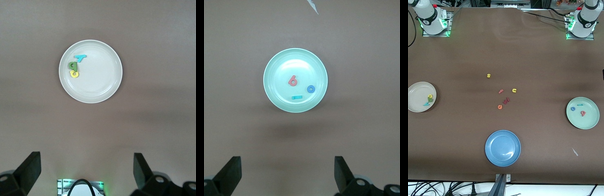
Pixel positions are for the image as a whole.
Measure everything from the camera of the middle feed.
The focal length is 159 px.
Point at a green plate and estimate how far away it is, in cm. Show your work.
Location: (281, 73)
Opposite edges: (263, 80), (327, 80)
Apparent size = 327 - 263 = 64 px
True size ~ 19.7 cm
Depth = focal length * true size / apparent size = 159 * 19.7 / 64 = 48.9 cm
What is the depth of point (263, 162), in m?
0.556
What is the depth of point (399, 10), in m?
0.474
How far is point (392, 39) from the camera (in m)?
0.488
